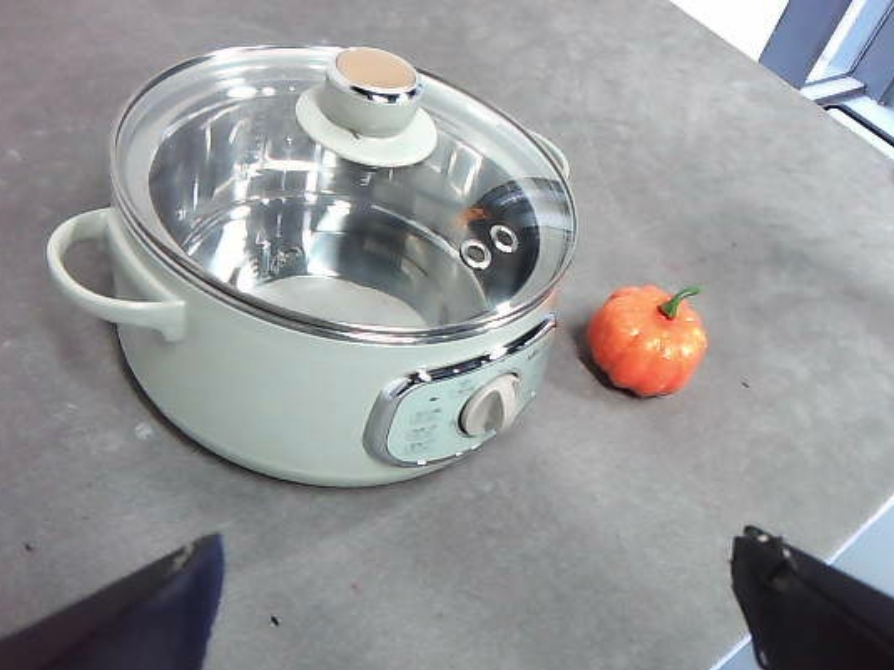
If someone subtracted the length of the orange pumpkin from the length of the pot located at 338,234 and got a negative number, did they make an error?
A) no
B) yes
B) yes
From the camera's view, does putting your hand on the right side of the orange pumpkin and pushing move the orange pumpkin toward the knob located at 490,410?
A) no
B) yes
B) yes
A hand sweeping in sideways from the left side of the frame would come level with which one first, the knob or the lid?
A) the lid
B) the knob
A) the lid
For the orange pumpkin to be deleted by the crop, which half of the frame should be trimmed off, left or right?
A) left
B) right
B) right
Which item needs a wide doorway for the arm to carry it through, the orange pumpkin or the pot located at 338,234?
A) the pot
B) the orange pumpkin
A) the pot
